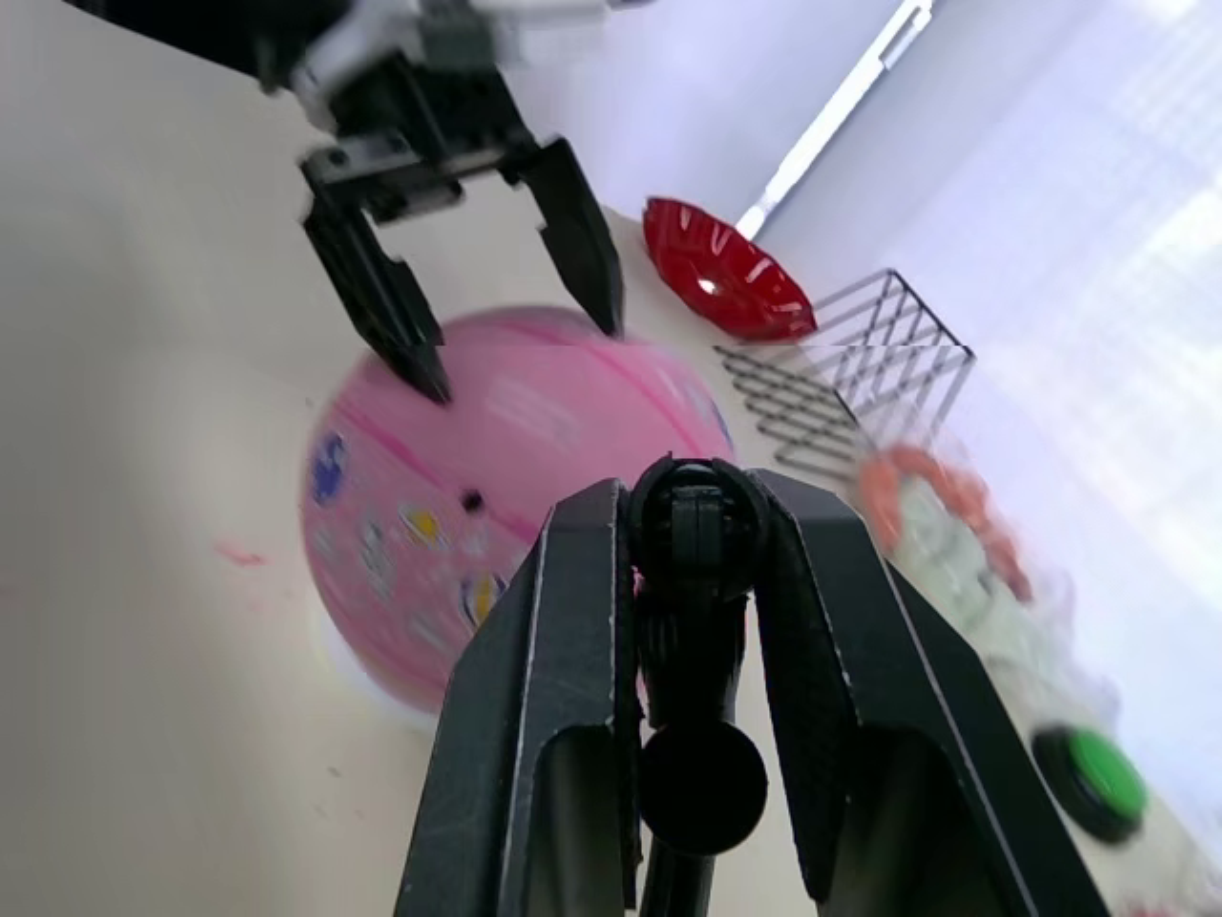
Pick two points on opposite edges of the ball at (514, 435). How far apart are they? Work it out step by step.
Real size ≈ 14.8 cm
Opposite edges: (323, 601), (622, 342)
Apparent size = √((622 − 323)² + (601 − 342)²) = 396 px
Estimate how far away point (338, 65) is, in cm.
24.2
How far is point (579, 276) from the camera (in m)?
0.29
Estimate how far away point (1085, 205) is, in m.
0.78
